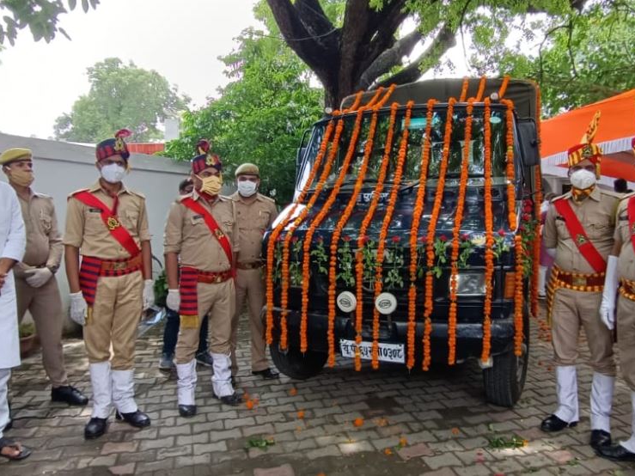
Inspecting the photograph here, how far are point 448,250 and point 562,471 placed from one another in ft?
4.88

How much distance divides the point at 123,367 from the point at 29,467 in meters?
0.81

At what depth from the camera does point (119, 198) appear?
361 cm

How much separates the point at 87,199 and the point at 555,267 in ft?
11.1

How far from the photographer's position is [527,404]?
158 inches

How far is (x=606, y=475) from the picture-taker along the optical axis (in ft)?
9.70

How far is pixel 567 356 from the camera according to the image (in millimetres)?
3477

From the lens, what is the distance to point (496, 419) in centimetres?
370

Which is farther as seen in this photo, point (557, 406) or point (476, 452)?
point (557, 406)

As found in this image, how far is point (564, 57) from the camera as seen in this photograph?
9.53 m

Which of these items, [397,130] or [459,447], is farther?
[397,130]

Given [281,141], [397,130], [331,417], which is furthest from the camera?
[281,141]

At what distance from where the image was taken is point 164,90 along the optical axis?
172 feet

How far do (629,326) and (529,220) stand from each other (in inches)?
46.5

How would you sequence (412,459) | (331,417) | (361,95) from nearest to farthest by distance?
(412,459), (331,417), (361,95)

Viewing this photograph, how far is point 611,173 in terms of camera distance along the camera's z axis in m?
7.25

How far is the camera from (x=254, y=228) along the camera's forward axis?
4.39m

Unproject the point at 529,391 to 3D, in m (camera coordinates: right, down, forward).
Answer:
(1.84, 1.33, 4.30)

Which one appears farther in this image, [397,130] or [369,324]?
[397,130]

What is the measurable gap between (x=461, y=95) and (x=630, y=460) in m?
3.50

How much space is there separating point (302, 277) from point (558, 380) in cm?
198

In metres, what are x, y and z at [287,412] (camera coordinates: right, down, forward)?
(-0.24, 1.37, 3.85)

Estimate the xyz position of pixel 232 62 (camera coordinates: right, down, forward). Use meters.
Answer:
(-1.99, -4.10, 11.43)
